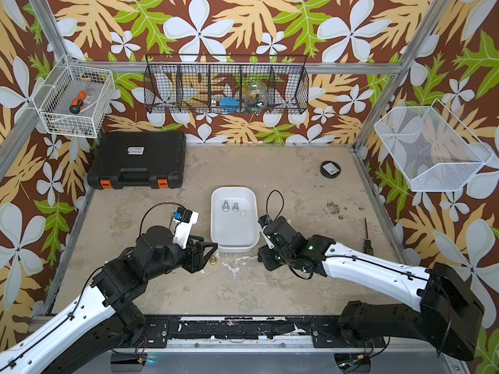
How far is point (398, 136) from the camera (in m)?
1.01
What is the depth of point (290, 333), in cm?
76.5
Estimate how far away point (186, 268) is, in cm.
63.3
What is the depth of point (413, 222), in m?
0.92
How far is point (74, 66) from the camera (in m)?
0.92
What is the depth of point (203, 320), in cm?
78.9
